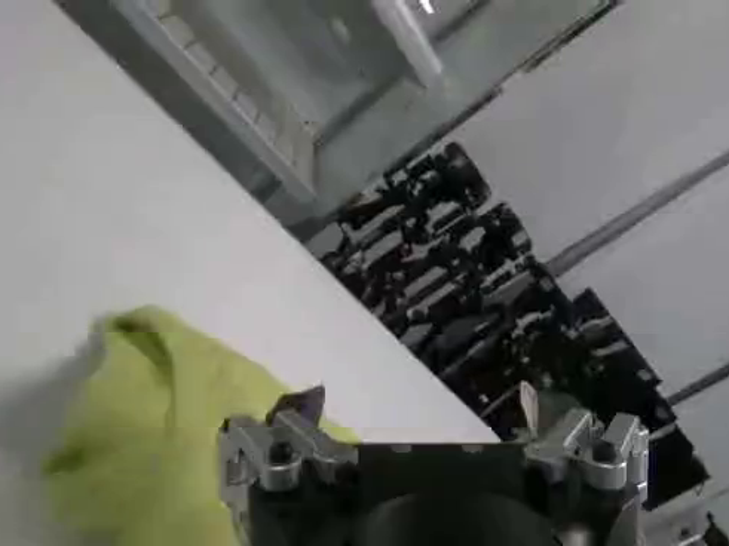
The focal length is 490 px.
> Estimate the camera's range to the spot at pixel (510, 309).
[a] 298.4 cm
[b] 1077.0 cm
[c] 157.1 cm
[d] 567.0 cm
c
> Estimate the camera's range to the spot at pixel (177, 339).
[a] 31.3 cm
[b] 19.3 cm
a
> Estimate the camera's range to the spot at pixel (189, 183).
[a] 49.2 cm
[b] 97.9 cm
a
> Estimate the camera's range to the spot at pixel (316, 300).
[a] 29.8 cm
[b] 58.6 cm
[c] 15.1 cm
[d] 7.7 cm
b
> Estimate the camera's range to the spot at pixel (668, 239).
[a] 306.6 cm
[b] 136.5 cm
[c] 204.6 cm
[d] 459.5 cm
c
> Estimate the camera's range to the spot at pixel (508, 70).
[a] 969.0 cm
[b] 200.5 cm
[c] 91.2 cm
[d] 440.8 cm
c
